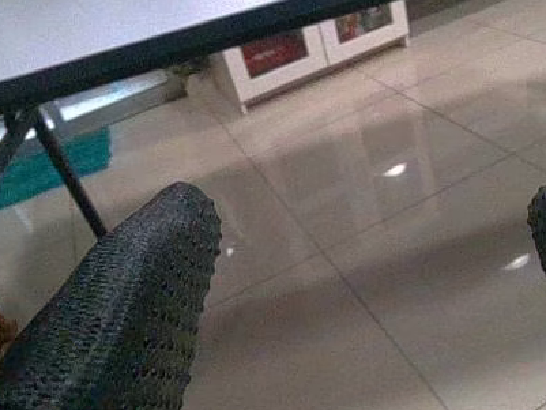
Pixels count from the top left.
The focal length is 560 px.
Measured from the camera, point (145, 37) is 44 centimetres away.
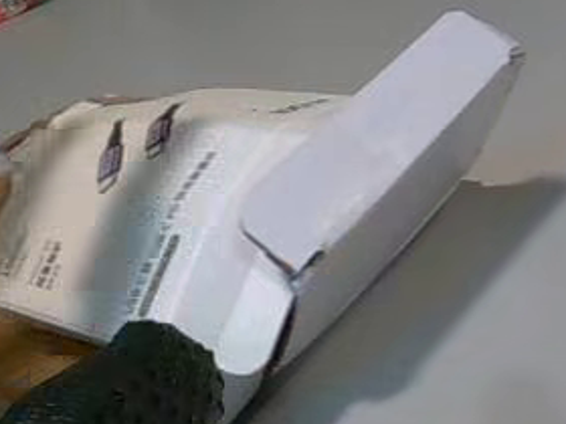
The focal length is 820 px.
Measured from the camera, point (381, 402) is 18 centimetres away.
